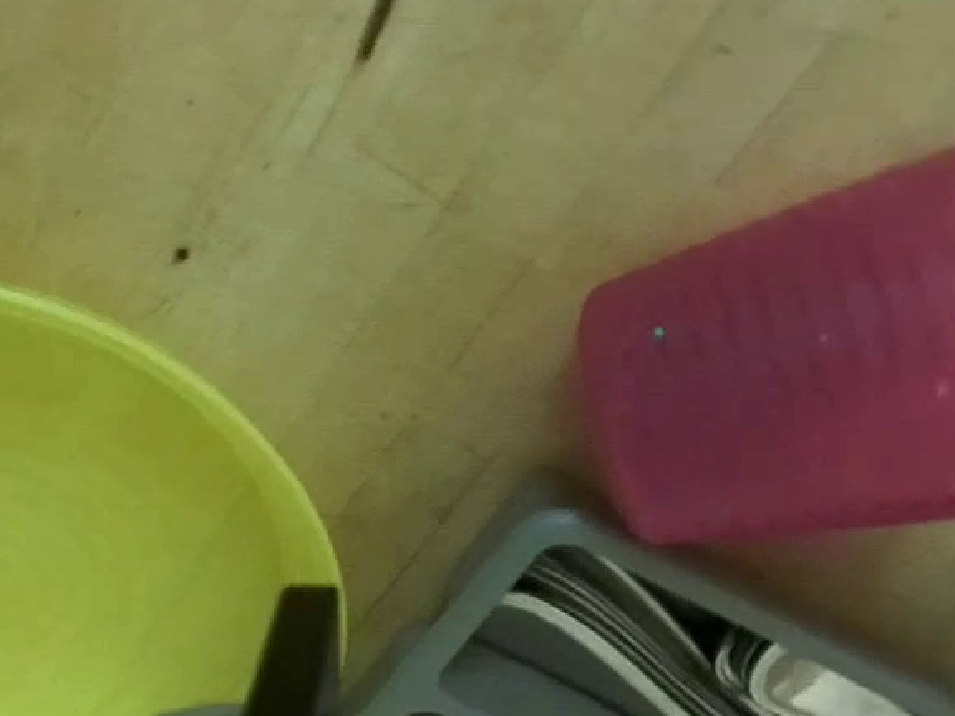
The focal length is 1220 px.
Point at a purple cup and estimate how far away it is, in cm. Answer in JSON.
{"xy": [839, 353], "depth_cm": 19.8}
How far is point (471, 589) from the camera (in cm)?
27.0
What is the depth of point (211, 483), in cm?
29.7
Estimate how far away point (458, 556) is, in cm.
31.7
